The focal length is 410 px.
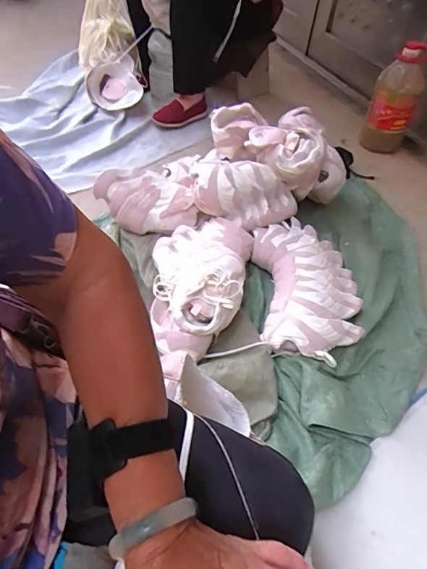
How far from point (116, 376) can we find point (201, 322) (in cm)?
56.7

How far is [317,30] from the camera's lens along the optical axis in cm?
193.4

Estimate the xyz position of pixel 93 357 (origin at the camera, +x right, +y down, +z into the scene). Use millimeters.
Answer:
(-91, 56, 313)

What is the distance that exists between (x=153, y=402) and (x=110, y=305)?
80 millimetres

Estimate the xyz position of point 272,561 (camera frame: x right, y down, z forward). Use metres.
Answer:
(0.041, 0.194, 0.287)

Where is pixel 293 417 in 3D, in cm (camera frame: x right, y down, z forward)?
(15.8, 26.3, 81.1)

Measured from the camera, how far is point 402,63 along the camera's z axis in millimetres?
1352

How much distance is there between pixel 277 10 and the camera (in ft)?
4.891

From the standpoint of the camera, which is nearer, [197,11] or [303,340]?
[303,340]

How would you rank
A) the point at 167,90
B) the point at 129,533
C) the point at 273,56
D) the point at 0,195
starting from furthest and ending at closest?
the point at 273,56 → the point at 167,90 → the point at 129,533 → the point at 0,195

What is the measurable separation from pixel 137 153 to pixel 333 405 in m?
1.097

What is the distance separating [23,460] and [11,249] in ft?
0.570

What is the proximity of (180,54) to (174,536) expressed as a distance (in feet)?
5.008

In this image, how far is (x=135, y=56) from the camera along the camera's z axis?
163.3 cm

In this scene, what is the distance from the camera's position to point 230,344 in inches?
35.40

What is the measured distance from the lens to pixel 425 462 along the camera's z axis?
79.1 centimetres

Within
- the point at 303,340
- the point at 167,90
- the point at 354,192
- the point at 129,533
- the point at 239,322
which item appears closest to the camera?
the point at 129,533

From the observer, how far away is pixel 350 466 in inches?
30.31

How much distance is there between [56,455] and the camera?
0.362 m

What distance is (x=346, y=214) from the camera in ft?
4.151

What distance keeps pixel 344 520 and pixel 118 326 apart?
62.1 cm

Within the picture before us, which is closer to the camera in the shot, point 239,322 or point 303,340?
point 303,340

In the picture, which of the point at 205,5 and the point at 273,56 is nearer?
the point at 205,5
